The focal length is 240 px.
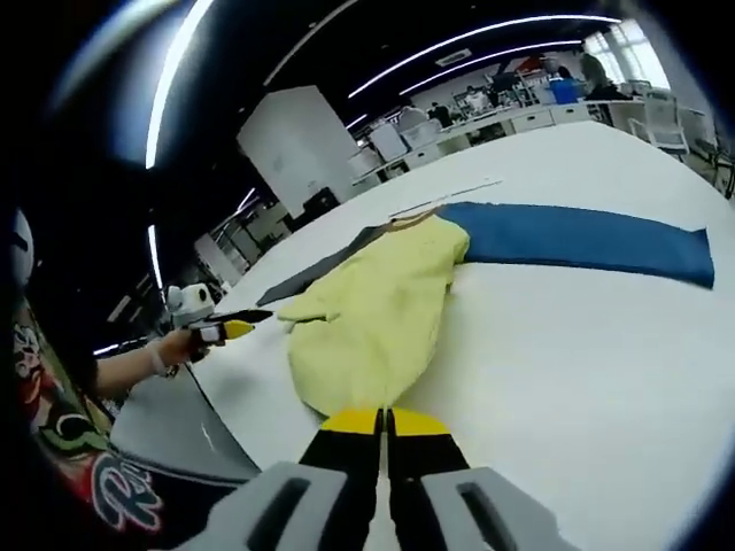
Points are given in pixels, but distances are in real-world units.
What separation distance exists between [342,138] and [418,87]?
11.779 ft

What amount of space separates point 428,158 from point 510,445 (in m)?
2.467

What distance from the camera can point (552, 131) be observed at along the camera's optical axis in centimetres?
54.7

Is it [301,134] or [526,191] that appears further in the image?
[301,134]

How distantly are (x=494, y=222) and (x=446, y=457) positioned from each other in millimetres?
307

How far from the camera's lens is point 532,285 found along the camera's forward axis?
18.7cm

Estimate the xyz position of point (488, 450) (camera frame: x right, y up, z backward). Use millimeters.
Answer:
(63, -92, -110)

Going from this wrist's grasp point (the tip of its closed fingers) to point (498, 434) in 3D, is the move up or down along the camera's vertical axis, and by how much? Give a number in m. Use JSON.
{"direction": "down", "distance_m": 0.028}

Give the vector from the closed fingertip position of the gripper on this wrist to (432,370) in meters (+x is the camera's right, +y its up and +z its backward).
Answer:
(0.029, -0.004, -0.054)

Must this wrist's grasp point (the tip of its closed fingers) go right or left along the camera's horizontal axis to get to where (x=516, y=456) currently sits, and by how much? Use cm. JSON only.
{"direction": "right", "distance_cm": 6.4}

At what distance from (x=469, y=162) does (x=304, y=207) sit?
2.579m

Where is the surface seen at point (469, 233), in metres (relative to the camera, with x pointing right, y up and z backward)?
(0.118, 0.083, -0.307)

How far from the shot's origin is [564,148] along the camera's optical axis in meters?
0.384

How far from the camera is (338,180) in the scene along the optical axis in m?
2.755

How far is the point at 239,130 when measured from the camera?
251.3 centimetres

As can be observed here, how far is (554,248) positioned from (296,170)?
3.163 metres

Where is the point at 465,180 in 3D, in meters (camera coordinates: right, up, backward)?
(0.202, 0.274, -0.514)

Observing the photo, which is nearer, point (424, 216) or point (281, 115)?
point (424, 216)

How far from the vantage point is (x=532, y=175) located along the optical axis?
1.166 feet

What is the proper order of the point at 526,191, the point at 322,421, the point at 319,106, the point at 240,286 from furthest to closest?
the point at 319,106 → the point at 240,286 → the point at 526,191 → the point at 322,421

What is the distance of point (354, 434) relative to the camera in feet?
0.268

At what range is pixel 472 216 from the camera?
340 millimetres

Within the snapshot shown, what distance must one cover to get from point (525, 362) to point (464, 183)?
19.21 inches

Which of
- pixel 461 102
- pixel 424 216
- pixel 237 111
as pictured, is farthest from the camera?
pixel 461 102

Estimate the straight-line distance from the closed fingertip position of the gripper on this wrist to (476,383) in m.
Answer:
0.060

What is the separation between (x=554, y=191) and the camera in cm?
27.6
